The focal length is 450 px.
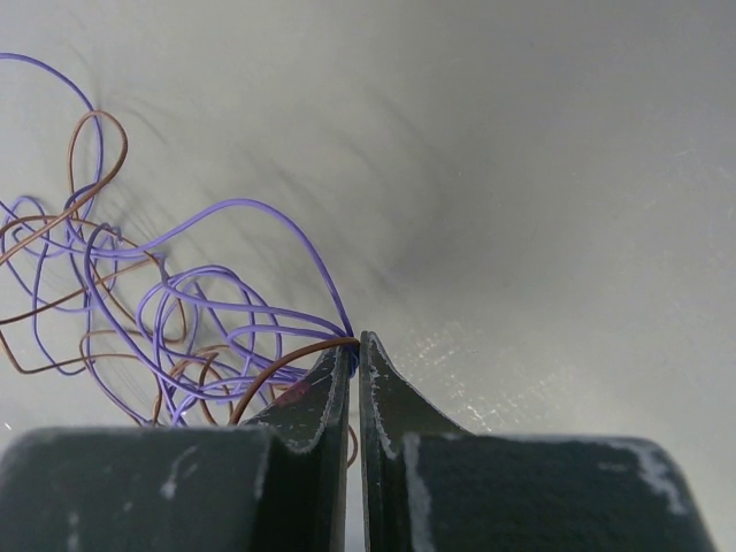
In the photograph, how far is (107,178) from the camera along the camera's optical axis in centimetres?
21.1

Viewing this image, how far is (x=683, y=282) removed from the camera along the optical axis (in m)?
0.122

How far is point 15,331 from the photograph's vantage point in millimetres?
315

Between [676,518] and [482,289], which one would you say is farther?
[482,289]

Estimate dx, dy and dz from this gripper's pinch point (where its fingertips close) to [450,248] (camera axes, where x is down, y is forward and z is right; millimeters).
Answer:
(-30, 1, 31)

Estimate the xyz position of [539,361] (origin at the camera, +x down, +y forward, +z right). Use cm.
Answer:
(2.7, 14.9, 5.7)

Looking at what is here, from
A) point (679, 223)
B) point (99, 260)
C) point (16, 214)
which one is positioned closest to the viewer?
point (679, 223)

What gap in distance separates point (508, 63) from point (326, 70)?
5.8 cm

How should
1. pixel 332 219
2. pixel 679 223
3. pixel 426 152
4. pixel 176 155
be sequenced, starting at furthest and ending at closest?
pixel 176 155
pixel 332 219
pixel 426 152
pixel 679 223

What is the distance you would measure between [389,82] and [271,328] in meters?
0.109

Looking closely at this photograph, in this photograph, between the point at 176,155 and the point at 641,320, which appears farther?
the point at 176,155

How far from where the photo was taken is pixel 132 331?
0.250 meters

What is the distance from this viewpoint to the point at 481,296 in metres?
0.150

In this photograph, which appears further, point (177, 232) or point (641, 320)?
point (177, 232)

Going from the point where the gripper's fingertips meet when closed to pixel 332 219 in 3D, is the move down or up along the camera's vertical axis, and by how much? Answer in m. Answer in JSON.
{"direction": "up", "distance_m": 0.042}

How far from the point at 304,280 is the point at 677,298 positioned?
12.6 centimetres

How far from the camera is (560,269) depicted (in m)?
0.136

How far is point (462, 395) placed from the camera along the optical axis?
0.550 feet

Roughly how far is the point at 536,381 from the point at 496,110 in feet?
0.291

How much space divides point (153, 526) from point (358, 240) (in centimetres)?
13.9

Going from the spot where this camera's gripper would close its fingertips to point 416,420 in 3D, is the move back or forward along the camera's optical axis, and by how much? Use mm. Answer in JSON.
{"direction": "back", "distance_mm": 70}

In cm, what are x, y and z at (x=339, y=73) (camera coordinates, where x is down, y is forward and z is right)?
(-6.7, 14.5, -0.9)

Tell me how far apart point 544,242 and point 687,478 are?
89mm

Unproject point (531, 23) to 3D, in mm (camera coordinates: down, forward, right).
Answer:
(-67, 117, 43)

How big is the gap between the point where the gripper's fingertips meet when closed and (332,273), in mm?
35

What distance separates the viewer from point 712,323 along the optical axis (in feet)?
0.403

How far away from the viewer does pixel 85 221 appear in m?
0.231
